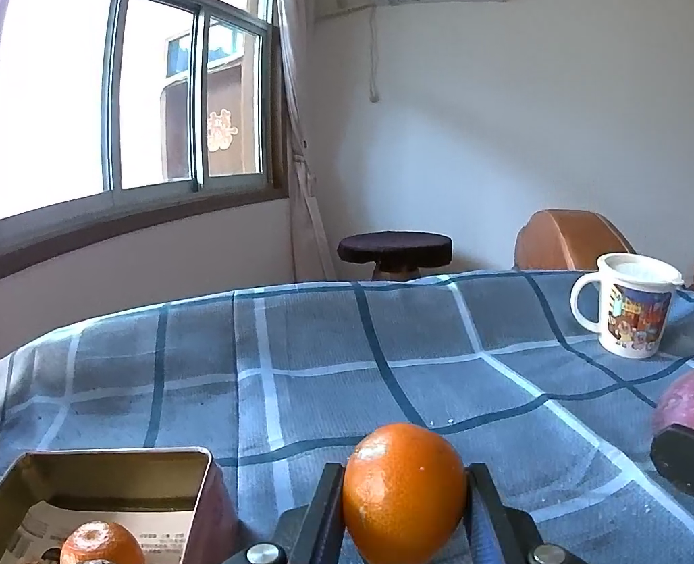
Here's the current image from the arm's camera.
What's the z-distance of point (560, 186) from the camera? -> 222 centimeters
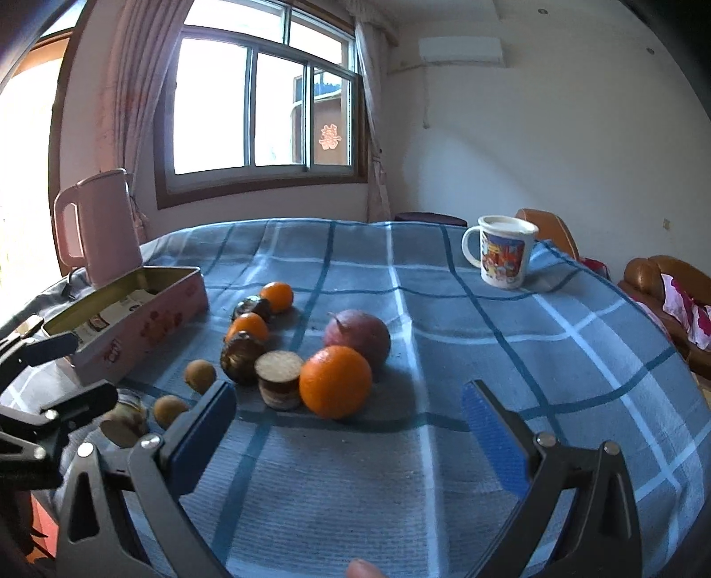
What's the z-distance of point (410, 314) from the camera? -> 28 centimeters
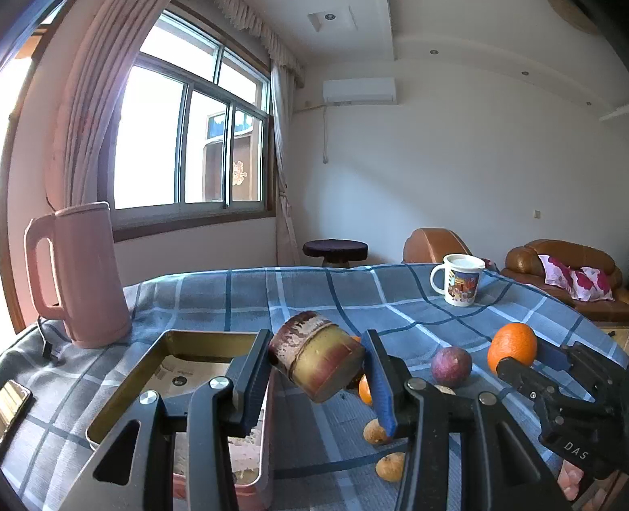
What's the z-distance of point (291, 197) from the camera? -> 280 centimeters
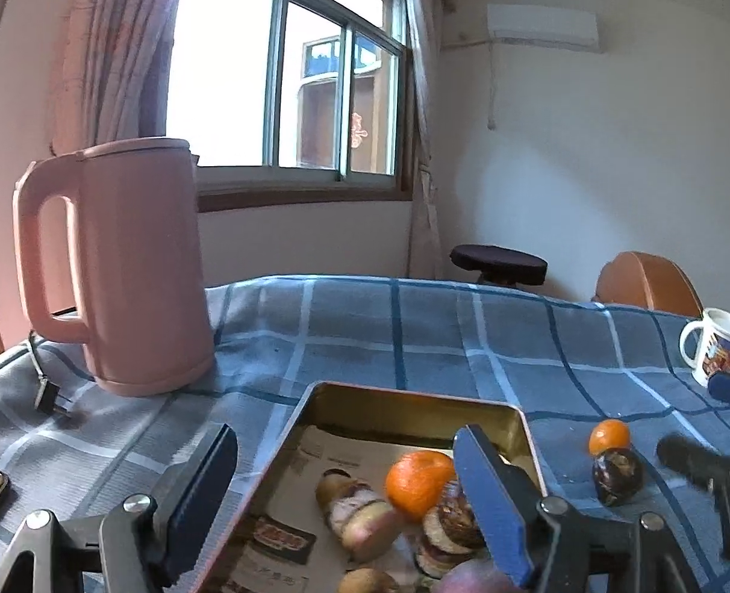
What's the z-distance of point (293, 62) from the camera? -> 144 centimeters
